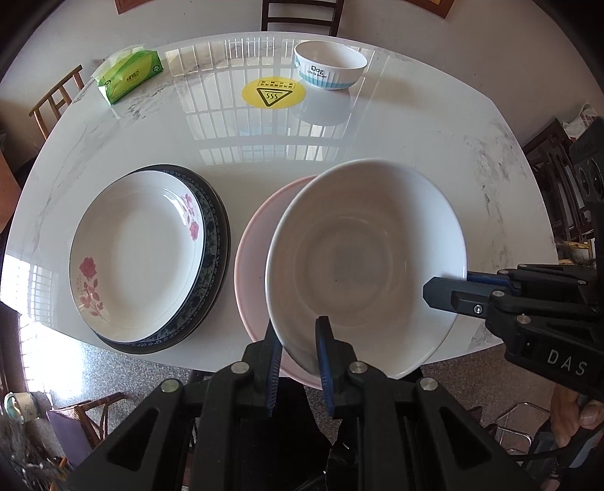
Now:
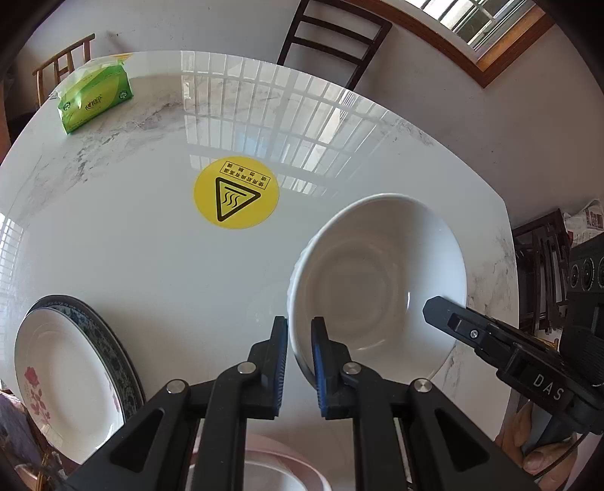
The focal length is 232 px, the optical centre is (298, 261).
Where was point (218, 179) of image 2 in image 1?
[258, 89]
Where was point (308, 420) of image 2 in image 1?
hidden
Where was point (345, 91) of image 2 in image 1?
[330, 37]
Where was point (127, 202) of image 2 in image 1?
[189, 114]
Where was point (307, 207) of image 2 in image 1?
[327, 93]
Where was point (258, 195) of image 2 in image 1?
[290, 91]
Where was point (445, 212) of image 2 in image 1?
[435, 97]
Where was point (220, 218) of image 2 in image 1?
[268, 105]
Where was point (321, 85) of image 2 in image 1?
[308, 35]
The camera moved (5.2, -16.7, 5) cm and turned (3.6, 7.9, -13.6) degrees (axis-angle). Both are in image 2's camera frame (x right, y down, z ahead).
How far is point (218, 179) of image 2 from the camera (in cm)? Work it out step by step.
Same point in image 1: (258, 89)
Lens distortion: too large to triangulate
Estimated depth ≈ 24.2 cm
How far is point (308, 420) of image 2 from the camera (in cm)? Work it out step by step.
Same point in image 1: hidden, so can't triangulate
Estimated depth ≈ 20.3 cm
